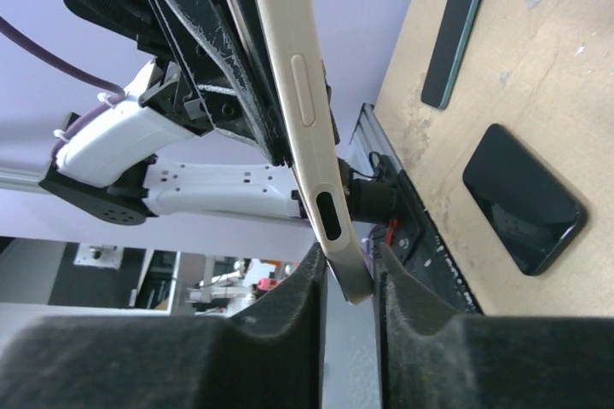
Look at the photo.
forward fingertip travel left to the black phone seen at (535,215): 99mm
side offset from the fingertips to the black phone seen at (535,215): 145mm right
